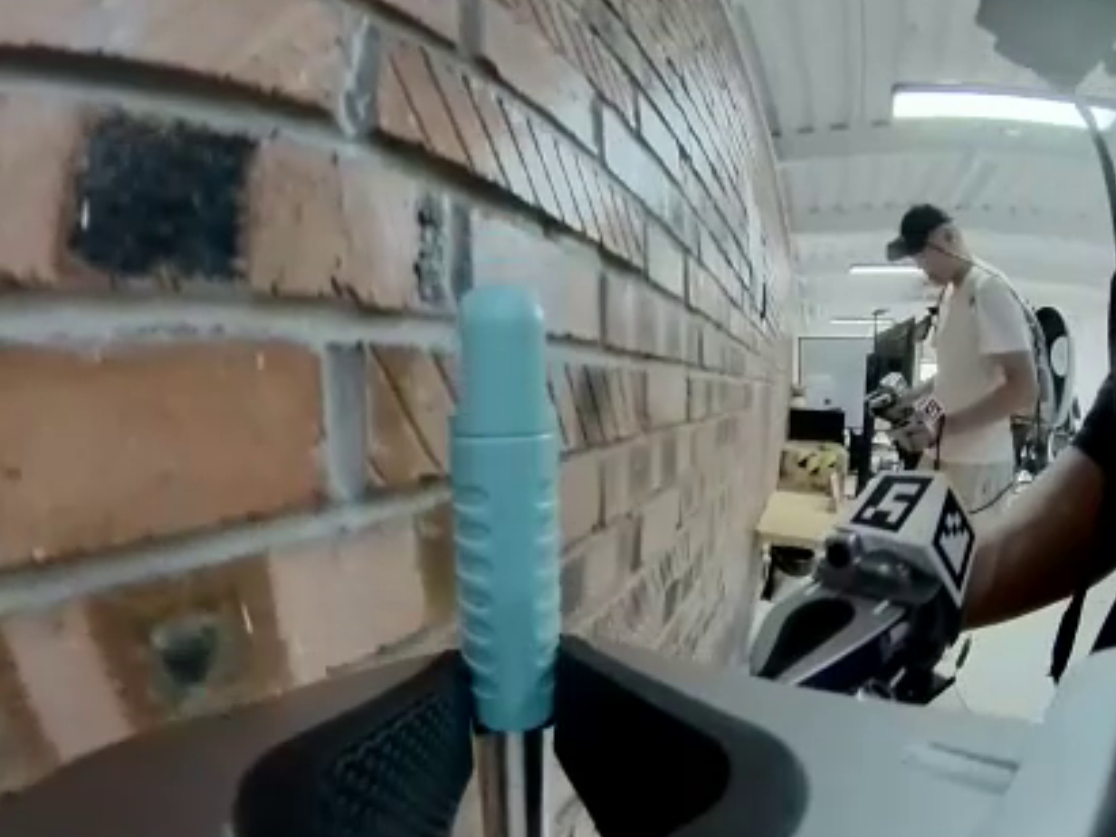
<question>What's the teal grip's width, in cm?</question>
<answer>~2.2 cm</answer>
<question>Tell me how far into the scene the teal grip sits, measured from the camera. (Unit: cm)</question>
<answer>~8.6 cm</answer>
